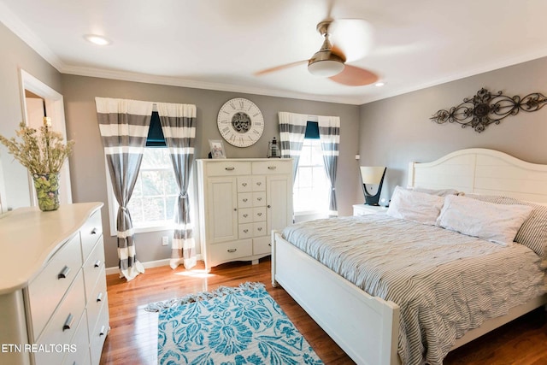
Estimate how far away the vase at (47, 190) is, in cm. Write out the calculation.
Opposite edges: (46, 173), (46, 211)
Physical size: about 25.4 cm
Size in pixels = 211 - 173 = 38 px
Focal length: about 250 px
Depth = focal length * physical size / size in pixels = 250 * 25.4 / 38 = 167.1 cm
